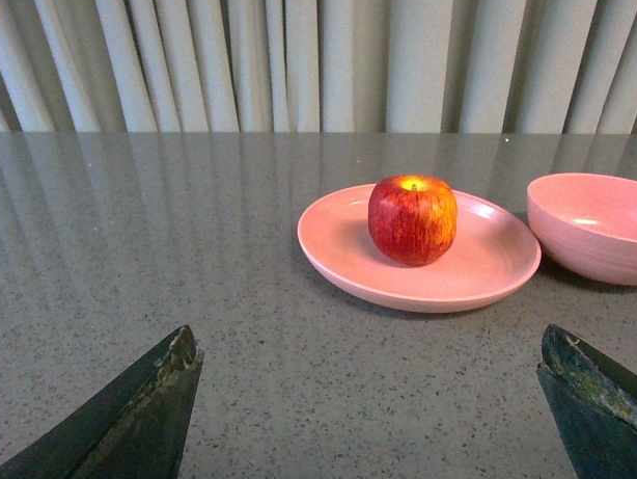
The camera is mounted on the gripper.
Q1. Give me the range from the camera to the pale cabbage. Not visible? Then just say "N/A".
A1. N/A

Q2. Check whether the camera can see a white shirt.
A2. no

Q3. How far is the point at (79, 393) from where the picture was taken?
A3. 9.0 inches

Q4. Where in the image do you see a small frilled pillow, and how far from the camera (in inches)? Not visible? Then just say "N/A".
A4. N/A

